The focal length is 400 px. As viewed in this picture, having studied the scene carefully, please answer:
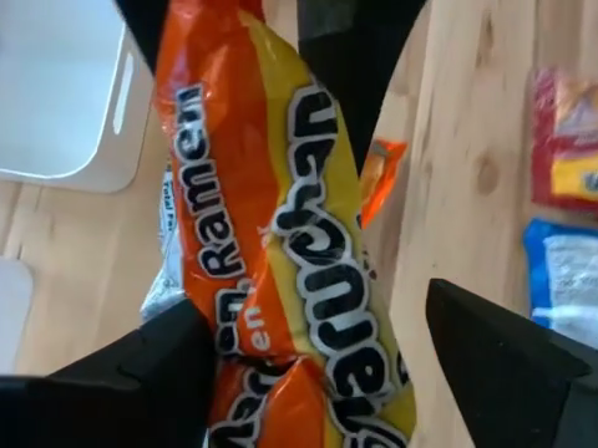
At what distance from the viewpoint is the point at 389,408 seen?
77mm

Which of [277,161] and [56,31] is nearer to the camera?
[277,161]

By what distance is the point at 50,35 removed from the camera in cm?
33.8

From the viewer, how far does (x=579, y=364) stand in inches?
2.45

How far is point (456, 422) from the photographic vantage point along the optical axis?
0.30m

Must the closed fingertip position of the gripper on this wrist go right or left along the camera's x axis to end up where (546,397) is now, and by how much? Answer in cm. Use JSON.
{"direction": "right", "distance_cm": 2.9}

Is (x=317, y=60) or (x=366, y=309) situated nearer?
(x=366, y=309)

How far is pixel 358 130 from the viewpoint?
0.10m

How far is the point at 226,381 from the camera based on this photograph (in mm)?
80

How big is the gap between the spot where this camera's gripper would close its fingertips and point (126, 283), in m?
0.26

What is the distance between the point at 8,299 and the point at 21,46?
0.690 ft

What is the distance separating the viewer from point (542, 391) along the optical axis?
65 millimetres

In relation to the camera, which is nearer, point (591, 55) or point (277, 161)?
point (277, 161)

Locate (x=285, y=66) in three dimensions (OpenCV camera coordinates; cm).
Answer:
(-0.2, -2.9, 7.4)

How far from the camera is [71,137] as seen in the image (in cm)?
33.2

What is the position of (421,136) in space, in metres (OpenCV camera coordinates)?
(0.102, -0.073, 0.337)

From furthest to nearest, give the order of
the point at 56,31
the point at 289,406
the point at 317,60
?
the point at 56,31 > the point at 317,60 > the point at 289,406

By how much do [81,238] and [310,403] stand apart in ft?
1.01

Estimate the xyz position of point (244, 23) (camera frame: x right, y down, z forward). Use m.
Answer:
(-0.010, -0.036, 0.072)

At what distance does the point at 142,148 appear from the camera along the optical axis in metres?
0.34

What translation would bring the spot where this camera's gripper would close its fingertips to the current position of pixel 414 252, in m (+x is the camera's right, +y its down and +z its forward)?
(0.082, 0.002, 0.214)

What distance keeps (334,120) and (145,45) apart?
40mm

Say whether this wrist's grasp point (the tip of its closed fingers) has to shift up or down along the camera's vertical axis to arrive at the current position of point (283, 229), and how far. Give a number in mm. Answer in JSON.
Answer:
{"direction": "up", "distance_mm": 19}

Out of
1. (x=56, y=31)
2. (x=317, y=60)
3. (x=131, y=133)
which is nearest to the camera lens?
(x=317, y=60)

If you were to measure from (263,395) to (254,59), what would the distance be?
62 millimetres

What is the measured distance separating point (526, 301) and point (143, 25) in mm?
334

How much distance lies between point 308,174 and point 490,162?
30.2 cm
